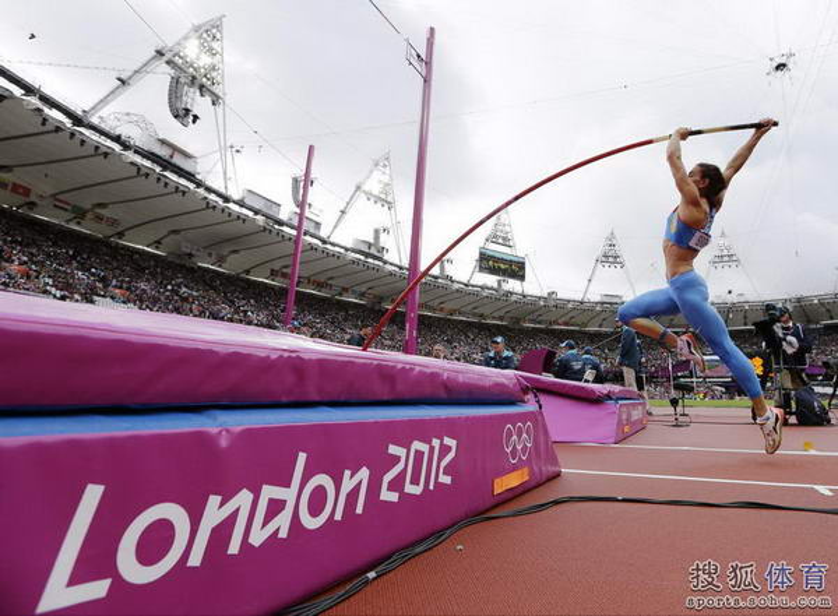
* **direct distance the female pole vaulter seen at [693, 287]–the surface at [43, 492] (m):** 3.08
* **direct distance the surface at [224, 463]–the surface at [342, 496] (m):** 0.37
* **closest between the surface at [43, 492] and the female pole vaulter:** surface at [43, 492]
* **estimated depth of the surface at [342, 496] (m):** 1.45
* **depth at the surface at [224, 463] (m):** 1.24
